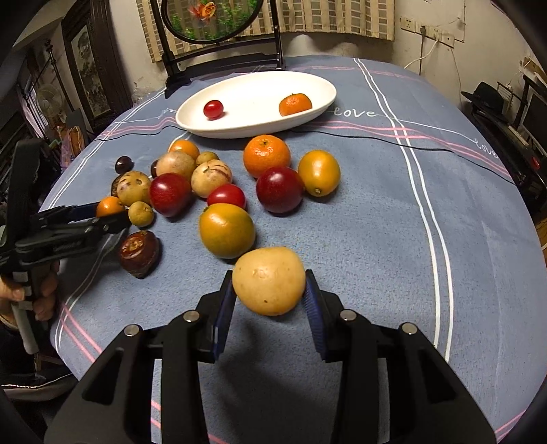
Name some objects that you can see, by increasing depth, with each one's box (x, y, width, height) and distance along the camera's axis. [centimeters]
1. yellow-orange citrus fruit: [199, 203, 57, 56]; 13.1 cm
2. brown chestnut: [119, 230, 41, 49]; 14.4 cm
3. yellow-orange citrus fruit: [297, 150, 44, 47]; 15.9 cm
4. red cherry tomato: [207, 183, 39, 26]; 16.1 cm
5. small yellow-green fruit: [196, 151, 23, 15]; 20.5 cm
6. yellow-orange citrus fruit: [168, 139, 32, 22]; 21.8 cm
7. dark purple grape: [115, 156, 19, 19]; 25.2 cm
8. red cherry tomato: [203, 100, 21, 20]; 28.0 cm
9. white oval plate: [176, 71, 160, 68]; 32.0 cm

